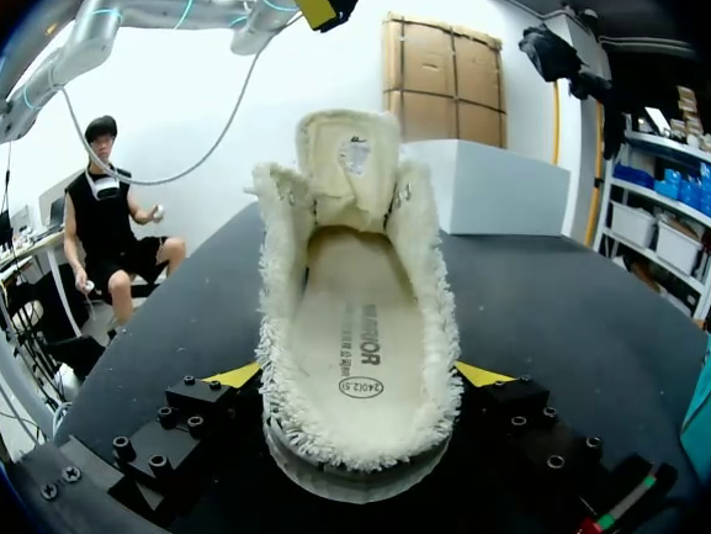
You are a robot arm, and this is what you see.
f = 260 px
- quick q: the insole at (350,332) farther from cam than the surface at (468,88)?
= no
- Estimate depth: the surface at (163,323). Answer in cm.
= 15.7
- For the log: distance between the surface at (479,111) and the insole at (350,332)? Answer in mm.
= 1719
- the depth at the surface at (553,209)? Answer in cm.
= 38.5
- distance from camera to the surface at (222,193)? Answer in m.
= 1.435
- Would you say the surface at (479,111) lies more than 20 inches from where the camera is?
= yes
